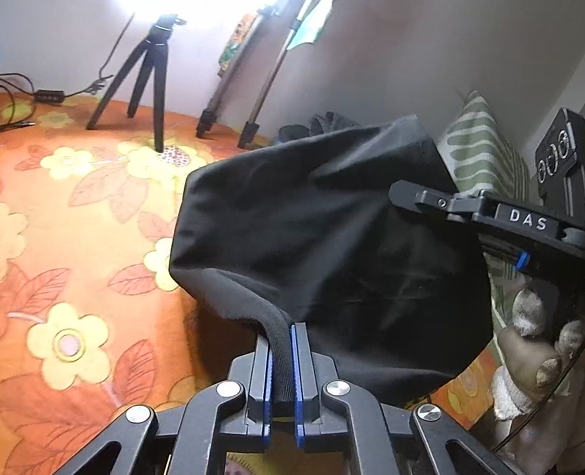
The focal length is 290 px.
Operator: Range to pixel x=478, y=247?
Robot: I'd say 0.176 m.
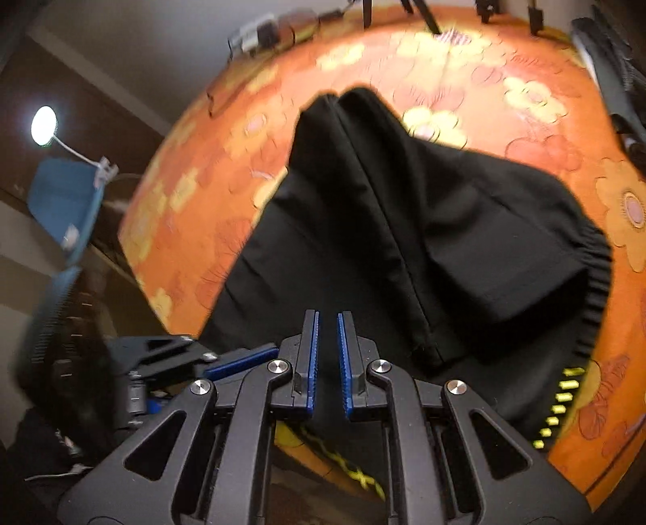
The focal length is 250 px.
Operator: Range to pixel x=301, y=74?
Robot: I'd say 0.271 m.
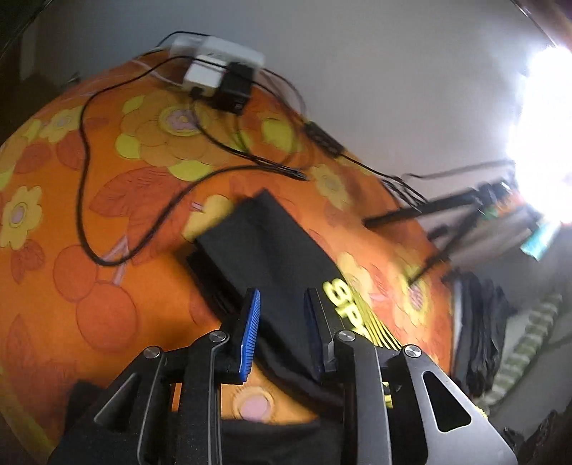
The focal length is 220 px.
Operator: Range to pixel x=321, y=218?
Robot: I'd say 0.238 m.
